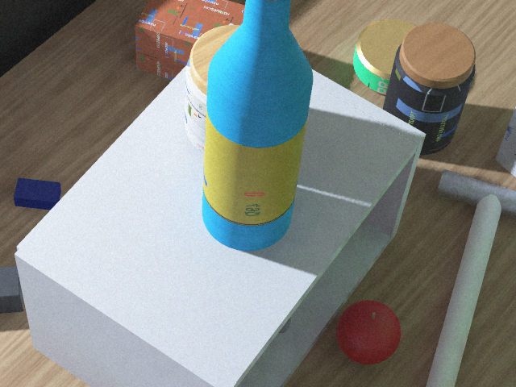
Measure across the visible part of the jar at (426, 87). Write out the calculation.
Physical span ≈ 7.8 cm
Opposite edges: (390, 75), (465, 100)
Apparent span = √((465 − 390)² + (100 − 75)²) = 79 px
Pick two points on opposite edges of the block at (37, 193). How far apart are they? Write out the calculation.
Physical span ≈ 2.8 cm
Opposite edges: (35, 208), (39, 180)
Apparent span = √((39 − 35)² + (208 − 180)²) = 28 px
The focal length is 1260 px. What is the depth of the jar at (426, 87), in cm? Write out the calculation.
Distance from the camera = focal length × physical span ÷ apparent span = 1260 × 7.8 ÷ 79 = 124.4 cm
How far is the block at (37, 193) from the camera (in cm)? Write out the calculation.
Distance from the camera = focal length × physical span ÷ apparent span = 1260 × 2.8 ÷ 28 = 126.0 cm
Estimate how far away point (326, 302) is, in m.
1.200
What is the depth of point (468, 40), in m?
1.236
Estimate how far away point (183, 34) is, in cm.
129.0
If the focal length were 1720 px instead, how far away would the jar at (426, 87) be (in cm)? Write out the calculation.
Distance from the camera = focal length × physical span ÷ apparent span = 1720 × 7.8 ÷ 79 = 169.8 cm
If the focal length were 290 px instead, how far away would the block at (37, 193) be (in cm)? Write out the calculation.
Distance from the camera = focal length × physical span ÷ apparent span = 290 × 2.8 ÷ 28 = 29.0 cm
